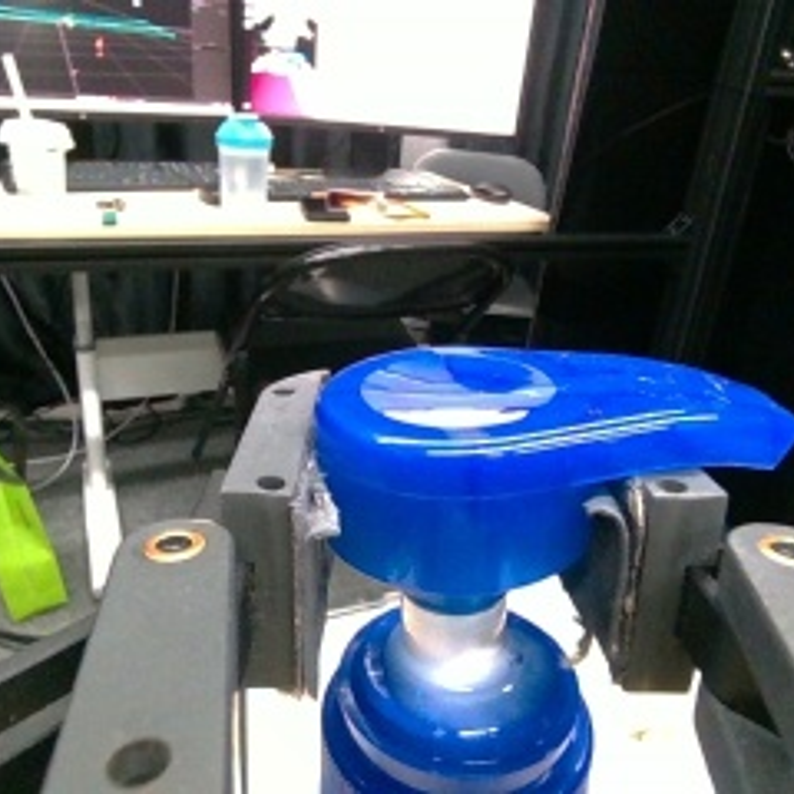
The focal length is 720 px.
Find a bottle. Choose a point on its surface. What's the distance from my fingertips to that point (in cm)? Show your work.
Where the fingertips would meet: pixel (438, 445), depth ≈ 11.4 cm
Bottle: pixel (243, 133), depth ≈ 113.0 cm
Forward = object depth - fingertip depth = 113.0 - 11.4 = 101.6 cm
Right of the fingertips ≈ -22.1 cm
Down from the fingertips ≈ -42.3 cm
Total distance = √(forward² + right² + down²) = √(101.6² + (-22.1)² + (-42.3)²) = 112.3 cm
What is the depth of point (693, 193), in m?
1.262
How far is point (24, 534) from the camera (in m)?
1.247
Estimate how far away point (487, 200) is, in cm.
144.4
